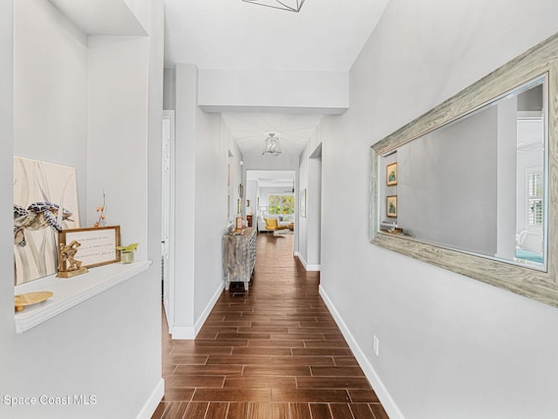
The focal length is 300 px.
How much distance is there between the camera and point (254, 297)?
4.13 m

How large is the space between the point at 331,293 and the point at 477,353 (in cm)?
254

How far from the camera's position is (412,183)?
163 centimetres

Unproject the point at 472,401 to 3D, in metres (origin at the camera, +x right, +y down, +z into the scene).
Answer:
(0.73, 0.72, 1.12)

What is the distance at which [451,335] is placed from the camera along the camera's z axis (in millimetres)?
1259

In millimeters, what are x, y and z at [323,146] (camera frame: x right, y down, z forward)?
(622, -886, 4206)

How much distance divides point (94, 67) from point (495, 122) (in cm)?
198

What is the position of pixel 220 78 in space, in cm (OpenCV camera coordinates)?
(-57, -128, 291)

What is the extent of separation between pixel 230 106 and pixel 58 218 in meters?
1.94

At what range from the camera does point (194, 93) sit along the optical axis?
2826 mm

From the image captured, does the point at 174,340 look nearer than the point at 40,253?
No

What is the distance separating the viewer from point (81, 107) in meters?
1.65

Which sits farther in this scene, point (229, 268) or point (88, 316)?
point (229, 268)

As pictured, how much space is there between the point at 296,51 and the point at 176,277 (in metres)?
2.34

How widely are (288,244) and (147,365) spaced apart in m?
8.15

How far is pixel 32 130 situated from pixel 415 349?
2.11m

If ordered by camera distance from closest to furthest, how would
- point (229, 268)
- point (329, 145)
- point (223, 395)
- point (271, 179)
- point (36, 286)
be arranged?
point (36, 286)
point (223, 395)
point (329, 145)
point (229, 268)
point (271, 179)

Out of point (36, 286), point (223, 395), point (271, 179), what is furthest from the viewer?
point (271, 179)

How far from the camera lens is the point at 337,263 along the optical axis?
3302 mm

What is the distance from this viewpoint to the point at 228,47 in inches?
99.1

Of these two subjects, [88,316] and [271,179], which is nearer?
[88,316]

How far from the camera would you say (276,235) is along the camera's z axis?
1258cm

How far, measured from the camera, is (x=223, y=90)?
2.91 meters
